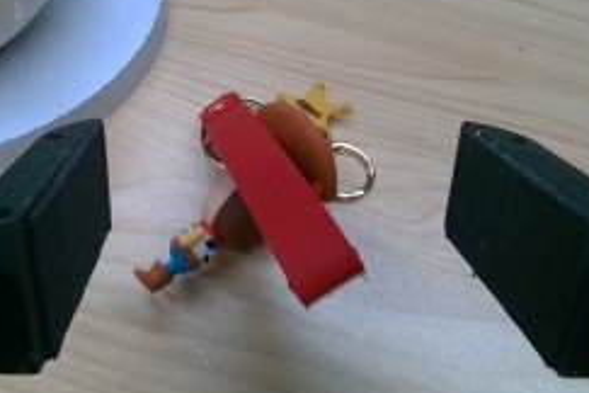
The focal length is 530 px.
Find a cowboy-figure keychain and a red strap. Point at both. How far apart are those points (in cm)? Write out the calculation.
Cowboy-figure keychain: at (267, 141), depth ≈ 14.8 cm
Red strap: at (313, 253), depth ≈ 12.0 cm
Gap in the image plane ≈ 2.7 cm
Depth gap = 14.8 − 12.0 = 2.8 cm
Total distance = √(gap in the image plane² + depth gap²) = √(2.7² + 2.8²) = 3.9 cm
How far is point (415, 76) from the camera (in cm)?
22.3
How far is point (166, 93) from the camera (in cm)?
21.7
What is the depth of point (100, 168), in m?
0.105
